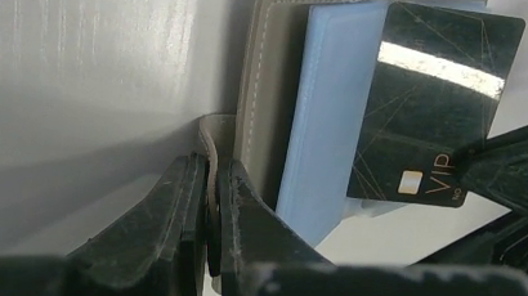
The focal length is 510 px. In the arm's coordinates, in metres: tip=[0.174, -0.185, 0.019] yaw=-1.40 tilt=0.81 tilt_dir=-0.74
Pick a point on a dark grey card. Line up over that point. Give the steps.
Dark grey card: pixel (443, 64)
Spot straight below the gripper: (196, 149)
Gap right in the picture ≈ 0.106 m
Gap up in the picture ≈ 0.010 m
Picture right, in the arm's axes = (cos(yaw), sin(yaw)) = (cos(-1.40), sin(-1.40)) = (0.170, -0.985)
Picture up, in the arm's axes = (-sin(yaw), cos(yaw)) = (0.985, 0.170)
Move = gap right × picture right + gap up × picture up = 0.106 × (0.170, -0.985) + 0.010 × (0.985, 0.170) = (0.028, -0.103) m
Goal = tip + move = (0.174, -0.185) + (0.028, -0.103) = (0.202, -0.288) m
Length of the move = √(0.028² + (-0.103)²) = 0.107 m
Lined up already (within 0.02 m)? 0.107 ≥ 0.02, so no
